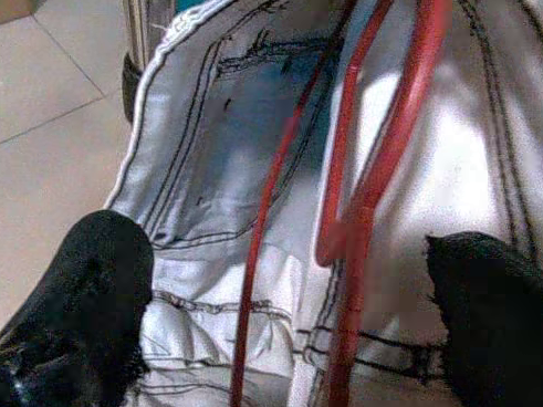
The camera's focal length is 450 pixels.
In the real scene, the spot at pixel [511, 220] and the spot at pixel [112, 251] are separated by 8.9 centimeters, point to point.
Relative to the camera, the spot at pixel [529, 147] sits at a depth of 9.8 centimeters.
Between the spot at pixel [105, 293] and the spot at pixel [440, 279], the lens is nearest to the spot at pixel [105, 293].
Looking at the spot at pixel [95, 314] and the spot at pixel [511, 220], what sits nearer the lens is the spot at pixel [95, 314].
